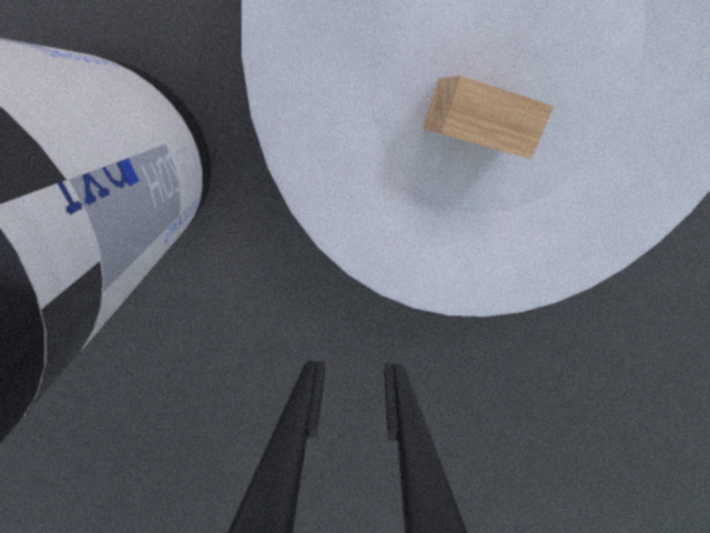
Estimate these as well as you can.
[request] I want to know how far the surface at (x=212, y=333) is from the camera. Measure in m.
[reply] 0.168 m
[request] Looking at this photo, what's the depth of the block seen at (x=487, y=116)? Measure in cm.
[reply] 11.9 cm
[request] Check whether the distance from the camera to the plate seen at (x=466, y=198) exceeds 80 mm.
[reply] yep
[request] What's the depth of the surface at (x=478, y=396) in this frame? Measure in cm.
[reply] 20.9 cm
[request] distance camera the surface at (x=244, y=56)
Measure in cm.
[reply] 10.5 cm
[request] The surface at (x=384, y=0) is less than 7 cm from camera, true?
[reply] nope
